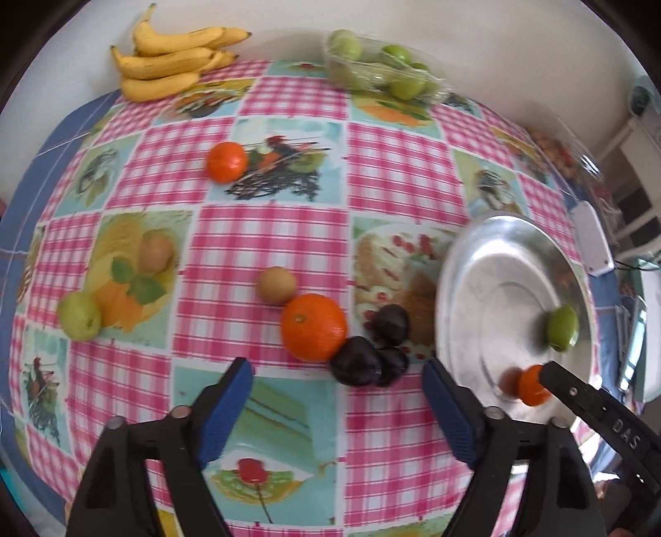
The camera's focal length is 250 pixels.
Could you check which is nearer to the camera, the point at (x=518, y=208) or the point at (x=446, y=411)?
the point at (x=446, y=411)
Between the point at (x=446, y=411) and the point at (x=324, y=329), what's the distance in inches?
3.1 inches
Does the point at (x=481, y=347) or the point at (x=324, y=329) sit farther from the camera?
the point at (x=481, y=347)
